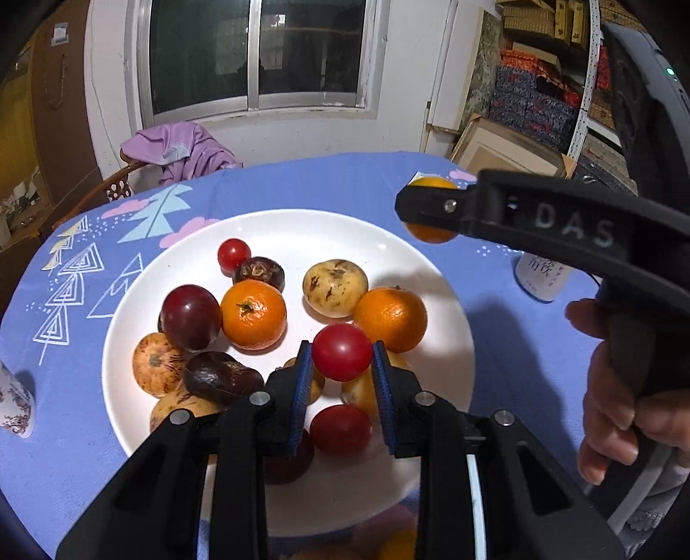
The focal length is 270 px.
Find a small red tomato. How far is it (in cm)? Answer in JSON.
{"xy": [341, 349], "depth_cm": 10.9}
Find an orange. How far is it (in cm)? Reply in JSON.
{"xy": [255, 313], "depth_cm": 15.1}
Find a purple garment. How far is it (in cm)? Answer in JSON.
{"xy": [183, 148], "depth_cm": 68.8}
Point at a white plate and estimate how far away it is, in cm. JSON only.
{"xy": [339, 494], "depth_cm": 10.0}
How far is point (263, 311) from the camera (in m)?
0.154
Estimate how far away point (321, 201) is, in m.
0.325
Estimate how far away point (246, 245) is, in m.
0.216
